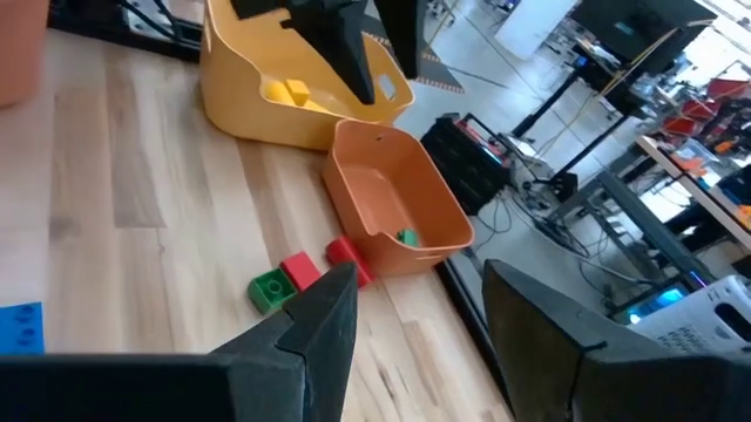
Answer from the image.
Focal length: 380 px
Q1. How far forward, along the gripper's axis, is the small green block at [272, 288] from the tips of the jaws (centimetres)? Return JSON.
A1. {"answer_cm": 21.5}

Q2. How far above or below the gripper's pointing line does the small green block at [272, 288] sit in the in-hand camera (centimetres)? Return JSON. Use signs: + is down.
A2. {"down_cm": 13.8}

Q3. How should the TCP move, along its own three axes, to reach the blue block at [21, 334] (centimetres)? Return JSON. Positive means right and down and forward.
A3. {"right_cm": -24.0, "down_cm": 10.1, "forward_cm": 10.0}

